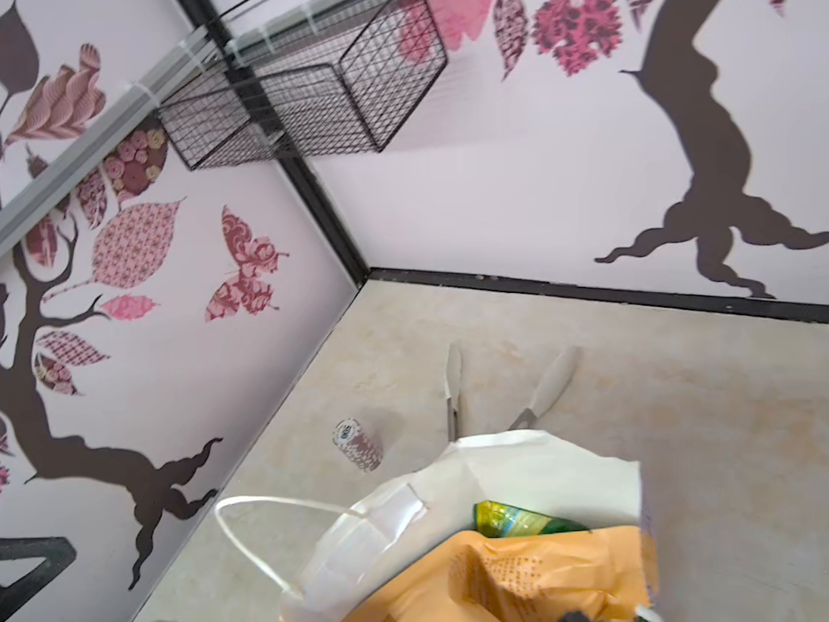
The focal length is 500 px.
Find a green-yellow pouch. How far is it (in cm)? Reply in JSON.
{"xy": [518, 518], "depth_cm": 35.8}
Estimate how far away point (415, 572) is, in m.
0.358
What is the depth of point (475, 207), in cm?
72.9
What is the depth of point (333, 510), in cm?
66.1
